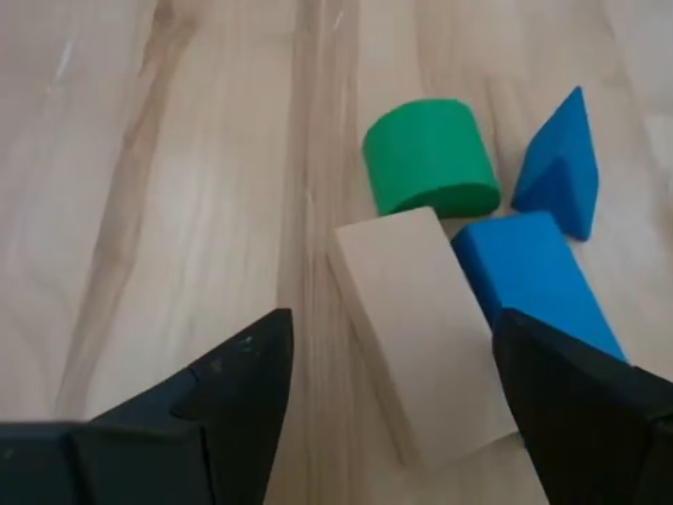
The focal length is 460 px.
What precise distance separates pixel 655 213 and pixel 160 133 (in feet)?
0.554

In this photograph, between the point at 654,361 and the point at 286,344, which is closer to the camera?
the point at 286,344

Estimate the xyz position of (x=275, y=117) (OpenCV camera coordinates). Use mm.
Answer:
(-19, -43, 146)

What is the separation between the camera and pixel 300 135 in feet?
0.475

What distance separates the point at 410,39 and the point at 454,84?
2.6cm

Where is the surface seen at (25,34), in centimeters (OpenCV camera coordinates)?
(-9.7, -6.8, 14.3)

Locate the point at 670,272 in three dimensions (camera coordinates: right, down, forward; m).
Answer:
(0.112, 0.007, 0.148)

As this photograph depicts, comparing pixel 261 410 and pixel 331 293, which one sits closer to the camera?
pixel 261 410

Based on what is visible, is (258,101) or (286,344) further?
(258,101)

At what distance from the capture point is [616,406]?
0.207 feet

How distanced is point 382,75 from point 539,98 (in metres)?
0.063

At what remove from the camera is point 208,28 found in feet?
0.516

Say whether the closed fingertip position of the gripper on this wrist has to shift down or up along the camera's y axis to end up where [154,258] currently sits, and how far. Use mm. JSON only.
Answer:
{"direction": "up", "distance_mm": 19}

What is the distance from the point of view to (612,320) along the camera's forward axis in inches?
5.35

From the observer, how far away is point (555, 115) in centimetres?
14.4

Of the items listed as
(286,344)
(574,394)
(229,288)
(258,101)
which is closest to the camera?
(574,394)

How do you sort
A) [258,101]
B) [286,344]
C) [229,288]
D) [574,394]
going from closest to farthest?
1. [574,394]
2. [286,344]
3. [229,288]
4. [258,101]

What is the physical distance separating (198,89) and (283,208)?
0.165 ft

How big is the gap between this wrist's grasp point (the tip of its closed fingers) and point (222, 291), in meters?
0.045

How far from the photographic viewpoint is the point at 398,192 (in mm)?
129

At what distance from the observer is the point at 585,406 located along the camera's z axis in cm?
7.0

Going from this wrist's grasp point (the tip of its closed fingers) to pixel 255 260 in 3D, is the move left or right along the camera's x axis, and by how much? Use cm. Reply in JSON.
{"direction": "left", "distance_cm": 3.5}

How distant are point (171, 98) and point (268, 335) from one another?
9.2 cm

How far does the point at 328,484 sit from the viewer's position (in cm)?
10.4

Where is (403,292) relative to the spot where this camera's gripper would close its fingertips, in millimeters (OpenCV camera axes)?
(3, -10, 3)

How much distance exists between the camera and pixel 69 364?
10.5 cm

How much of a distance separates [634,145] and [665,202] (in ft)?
0.085
